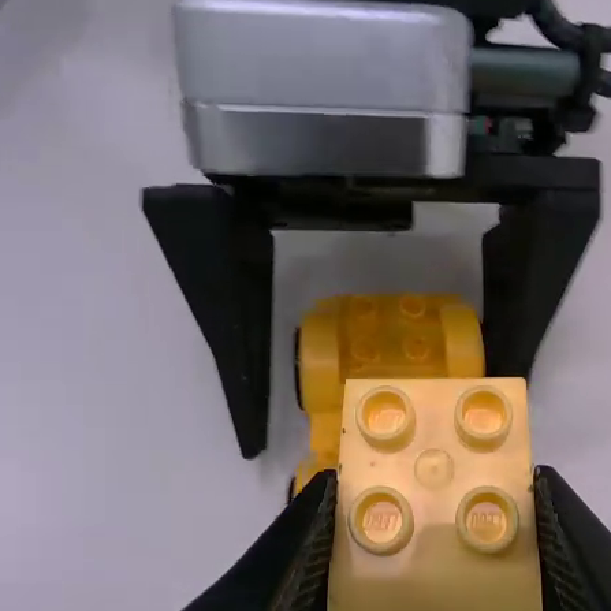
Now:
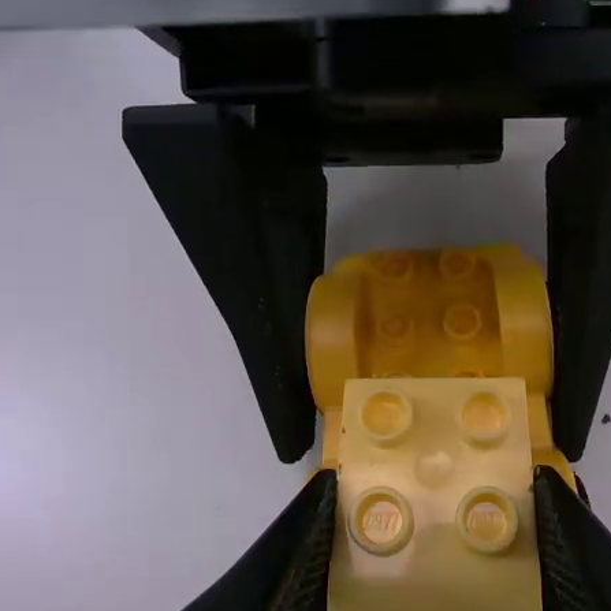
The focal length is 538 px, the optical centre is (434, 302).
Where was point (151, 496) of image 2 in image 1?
[109, 482]
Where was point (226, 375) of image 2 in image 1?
[183, 386]
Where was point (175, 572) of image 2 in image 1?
[126, 543]
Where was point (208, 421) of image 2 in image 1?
[164, 422]
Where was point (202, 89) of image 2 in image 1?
moved
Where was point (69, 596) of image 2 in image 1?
[27, 564]
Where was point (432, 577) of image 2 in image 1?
moved
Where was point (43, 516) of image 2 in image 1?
[8, 496]
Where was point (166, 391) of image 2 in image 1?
[129, 397]
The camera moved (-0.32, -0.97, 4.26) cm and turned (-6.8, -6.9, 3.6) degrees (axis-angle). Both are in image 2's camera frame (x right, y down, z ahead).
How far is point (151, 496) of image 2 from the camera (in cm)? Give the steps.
Match in image 1: (109, 482)
Lens distortion: small
Corrected for the turn = (109, 482) rotated by (6.8, 6.9, -3.6) degrees = (209, 421)
Shift in y = 421 − 496 = -75 px
Pixels from centre = 421 − 302 = 119 px
Depth = (focal length × move down − pixels from centre × move ahead) ÷ shift = (538 × (-0.97) − 119 × 4.26) ÷ (-75) = (-521.86 − 506.94) ÷ (-75) = -1028.8 ÷ (-75) = 13.7 cm
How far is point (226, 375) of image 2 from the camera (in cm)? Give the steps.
Match in image 1: (183, 386)
Lens distortion: small
Corrected for the turn = (183, 386) rotated by (6.8, 6.9, -3.6) degrees = (264, 332)
Shift in y = 332 − 375 = -43 px
Pixels from centre = 332 − 302 = 30 px
Depth = (focal length × move down − pixels from centre × move ahead) ÷ shift = (538 × (-0.97) − 30 × 4.26) ÷ (-43) = (-521.86 − 127.8) ÷ (-43) = -649.66 ÷ (-43) = 15.1 cm
